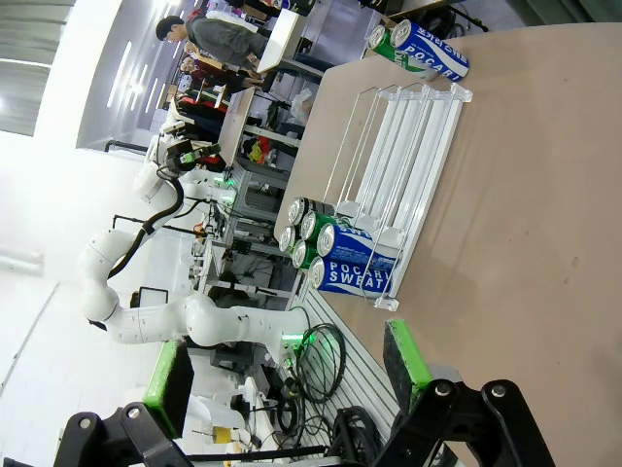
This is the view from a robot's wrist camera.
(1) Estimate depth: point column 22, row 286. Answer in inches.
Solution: 123.7 in
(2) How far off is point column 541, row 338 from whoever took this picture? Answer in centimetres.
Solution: 32.7 cm
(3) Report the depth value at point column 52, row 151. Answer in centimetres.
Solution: 348.9 cm
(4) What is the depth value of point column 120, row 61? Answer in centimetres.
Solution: 406.8 cm
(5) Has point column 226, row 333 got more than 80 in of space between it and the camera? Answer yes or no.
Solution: no
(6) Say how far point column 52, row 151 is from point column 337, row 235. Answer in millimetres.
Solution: 4575 mm
